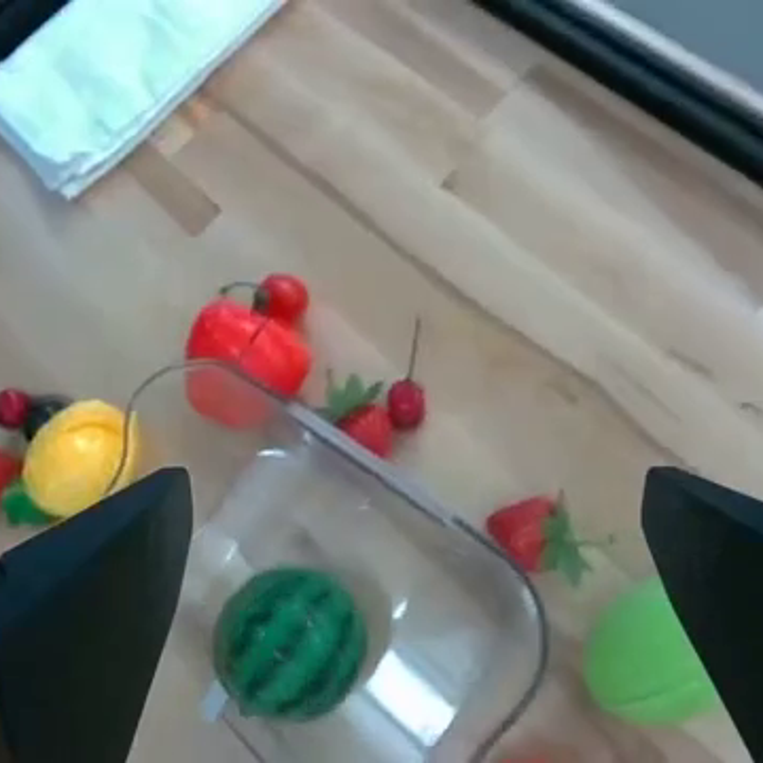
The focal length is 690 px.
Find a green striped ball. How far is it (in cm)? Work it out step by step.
Pixel: (291, 634)
Opposite edges: (291, 566), (291, 719)
Size in the image = 719 - 566 = 153 px
Physical size: about 5.7 cm
Distance from the camera = focal length * physical size / size in the image = 690 * 5.7 / 153 = 25.7 cm
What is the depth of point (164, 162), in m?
0.406
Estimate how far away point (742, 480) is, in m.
0.301
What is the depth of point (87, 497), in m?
0.330
